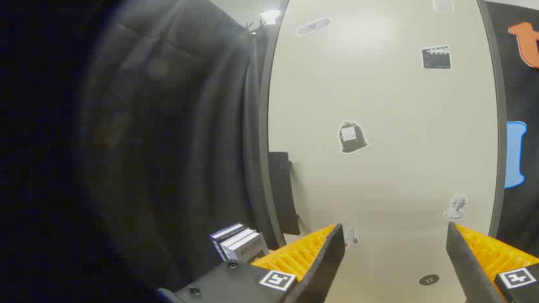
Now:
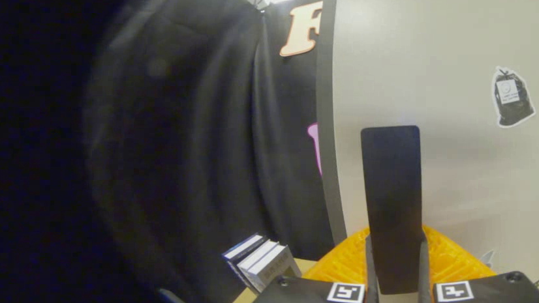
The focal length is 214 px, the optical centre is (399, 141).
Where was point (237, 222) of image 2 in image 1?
[226, 213]
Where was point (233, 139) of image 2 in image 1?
[226, 146]
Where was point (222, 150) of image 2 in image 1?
[217, 155]
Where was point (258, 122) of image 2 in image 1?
[247, 132]
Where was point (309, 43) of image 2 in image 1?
hidden
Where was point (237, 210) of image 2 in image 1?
[226, 206]
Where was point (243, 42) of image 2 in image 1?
[237, 61]
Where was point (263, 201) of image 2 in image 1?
[249, 199]
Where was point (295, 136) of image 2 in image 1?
hidden
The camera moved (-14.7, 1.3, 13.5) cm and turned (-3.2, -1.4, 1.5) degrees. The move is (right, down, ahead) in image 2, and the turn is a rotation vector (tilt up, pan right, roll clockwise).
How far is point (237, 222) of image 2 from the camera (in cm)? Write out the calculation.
Match in image 1: (226, 213)
Lens distortion: too large to triangulate
Depth by eye ≈ 62.9 cm
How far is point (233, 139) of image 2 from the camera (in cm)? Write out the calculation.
Match in image 1: (226, 146)
Lens distortion: too large to triangulate
Depth by eye ≈ 67.7 cm
